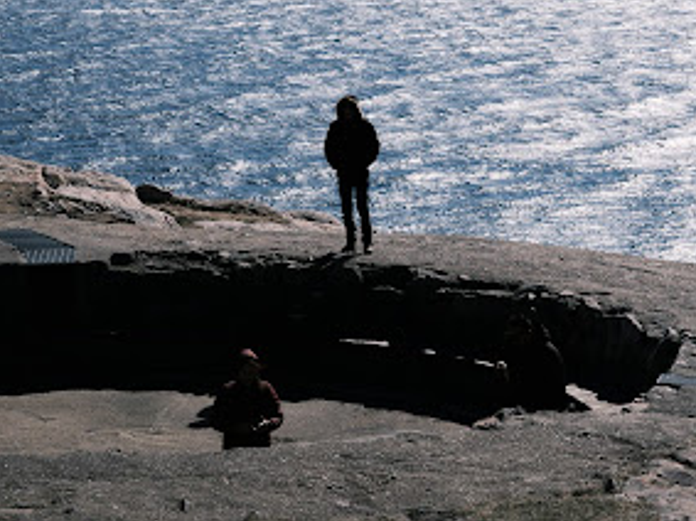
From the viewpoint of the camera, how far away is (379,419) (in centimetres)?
1615

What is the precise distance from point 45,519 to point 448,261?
9109 millimetres

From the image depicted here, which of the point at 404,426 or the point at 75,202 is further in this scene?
the point at 75,202

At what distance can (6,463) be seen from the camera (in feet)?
36.4

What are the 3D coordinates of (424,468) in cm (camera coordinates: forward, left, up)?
(1117, -51, -140)

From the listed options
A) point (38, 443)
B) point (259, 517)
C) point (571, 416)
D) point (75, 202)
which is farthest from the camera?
point (75, 202)

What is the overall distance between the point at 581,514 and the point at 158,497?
2.63m

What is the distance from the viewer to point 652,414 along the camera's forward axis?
489 inches

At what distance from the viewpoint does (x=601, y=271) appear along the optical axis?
1835 cm

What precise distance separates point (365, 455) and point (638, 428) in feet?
6.73

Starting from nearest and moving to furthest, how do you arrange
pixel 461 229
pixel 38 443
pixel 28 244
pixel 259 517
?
1. pixel 259 517
2. pixel 38 443
3. pixel 28 244
4. pixel 461 229

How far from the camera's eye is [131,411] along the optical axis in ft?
53.4

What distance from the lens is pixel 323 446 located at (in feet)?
38.7

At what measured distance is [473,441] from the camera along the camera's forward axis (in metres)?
12.0

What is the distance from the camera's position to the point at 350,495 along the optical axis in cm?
1055

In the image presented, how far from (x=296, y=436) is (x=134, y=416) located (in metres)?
1.72

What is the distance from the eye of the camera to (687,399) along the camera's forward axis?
1286 centimetres

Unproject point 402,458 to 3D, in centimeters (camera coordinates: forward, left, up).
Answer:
(1141, -37, -137)

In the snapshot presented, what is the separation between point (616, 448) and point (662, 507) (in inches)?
56.3

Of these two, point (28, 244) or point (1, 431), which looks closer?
point (1, 431)

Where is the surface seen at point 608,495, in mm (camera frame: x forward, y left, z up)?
(10304, -1631, -1470)

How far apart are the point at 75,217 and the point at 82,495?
484 inches
